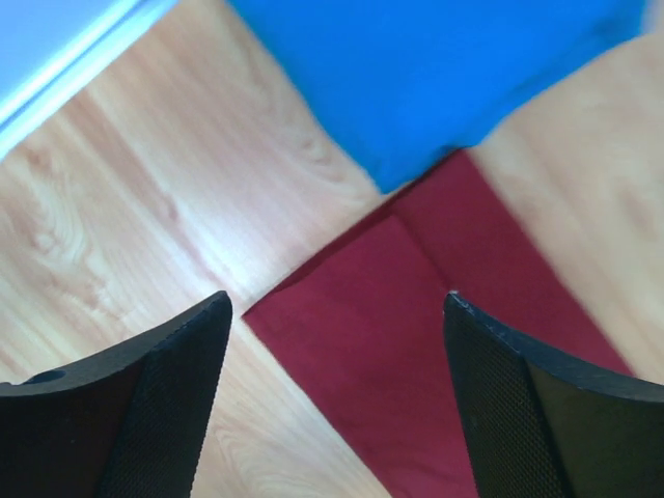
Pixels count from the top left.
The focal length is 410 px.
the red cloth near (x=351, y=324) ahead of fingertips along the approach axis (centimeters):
7.8
